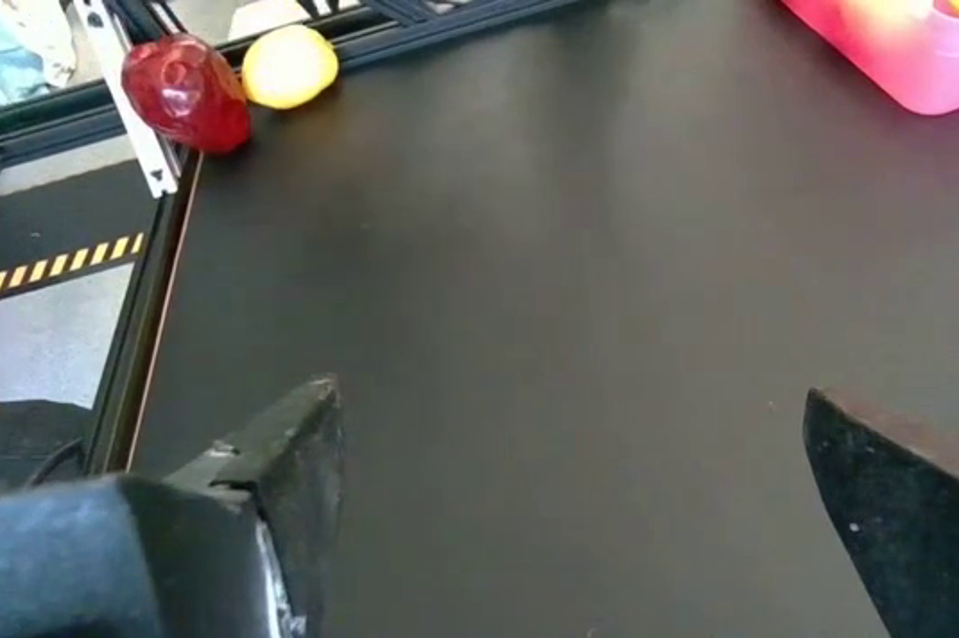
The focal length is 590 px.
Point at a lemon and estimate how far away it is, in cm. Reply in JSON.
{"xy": [289, 67], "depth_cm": 46.1}
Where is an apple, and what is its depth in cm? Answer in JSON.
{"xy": [185, 90], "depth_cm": 41.5}
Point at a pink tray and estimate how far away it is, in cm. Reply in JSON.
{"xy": [956, 45], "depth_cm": 33.1}
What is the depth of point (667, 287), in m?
0.326
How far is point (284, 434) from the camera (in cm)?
7.9
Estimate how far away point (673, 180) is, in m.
0.373
